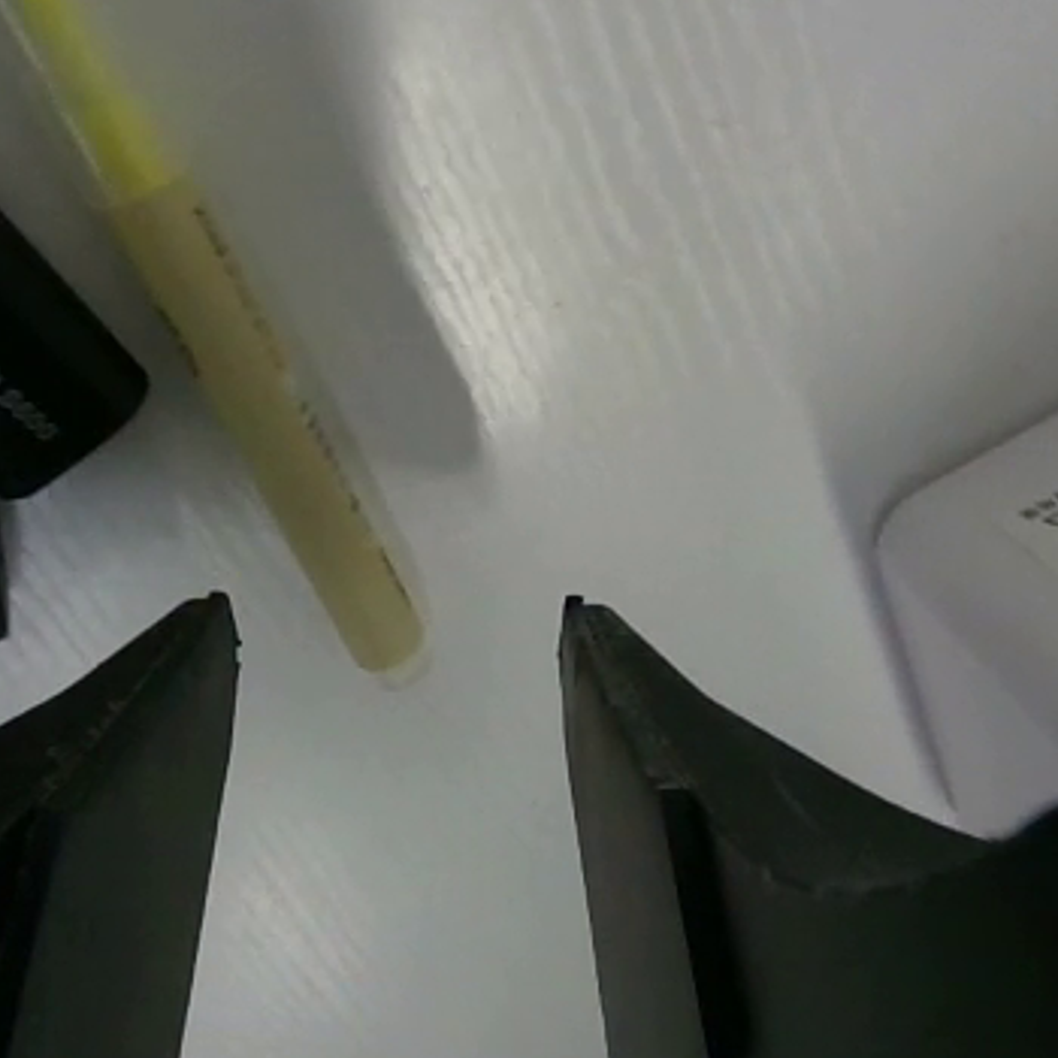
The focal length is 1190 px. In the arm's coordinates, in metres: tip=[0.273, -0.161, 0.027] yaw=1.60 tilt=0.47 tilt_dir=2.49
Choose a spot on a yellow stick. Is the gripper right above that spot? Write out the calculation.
Yellow stick: pixel (237, 343)
Spot straight below the gripper: (351, 536)
Offset right in the picture ~ -0.013 m
Offset up in the picture ~ 0.032 m
Picture right, in the arm's axes = (cos(yaw), sin(yaw)) = (cos(1.60), sin(1.60)) = (-0.029, 1.000)
Picture up, in the arm's axes = (-sin(yaw), cos(yaw)) = (-1.000, -0.029)
Move = offset right * picture right + offset up * picture up = -0.013 * (-0.029, 1.000) + 0.032 * (-1.000, -0.029) = (-0.032, -0.014) m
New position = tip + move = (0.273, -0.161) + (-0.032, -0.014) = (0.241, -0.175) m
Distance to move = sqrt((-0.032)**2 + (-0.014)**2) = 0.035 m
Lined up (within 0.02 m)? 0.035 >= 0.02, so no
